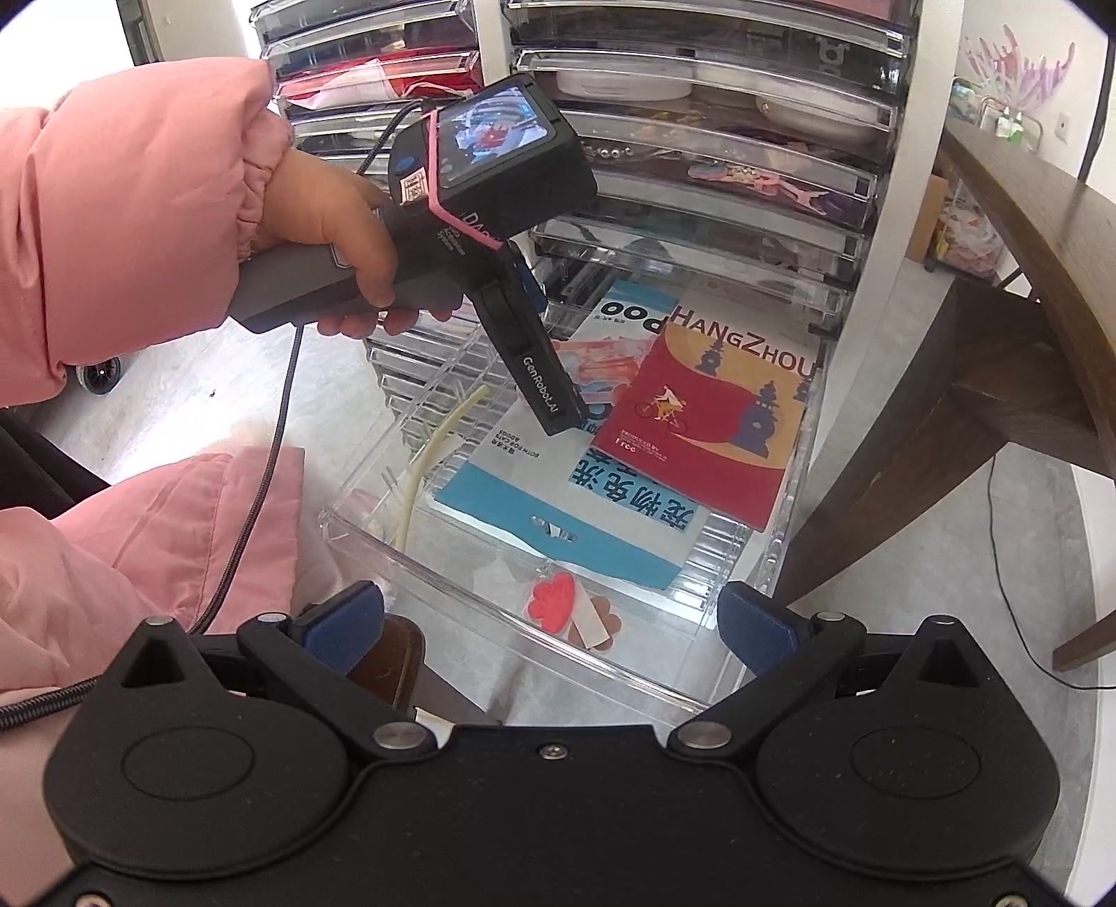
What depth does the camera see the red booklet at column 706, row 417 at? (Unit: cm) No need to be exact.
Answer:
About 32 centimeters.
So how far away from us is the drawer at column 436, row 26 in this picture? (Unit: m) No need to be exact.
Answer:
It's 0.26 meters away.
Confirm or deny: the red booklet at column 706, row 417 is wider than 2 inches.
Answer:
Yes
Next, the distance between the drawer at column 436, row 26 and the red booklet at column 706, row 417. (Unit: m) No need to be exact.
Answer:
About 0.33 meters apart.
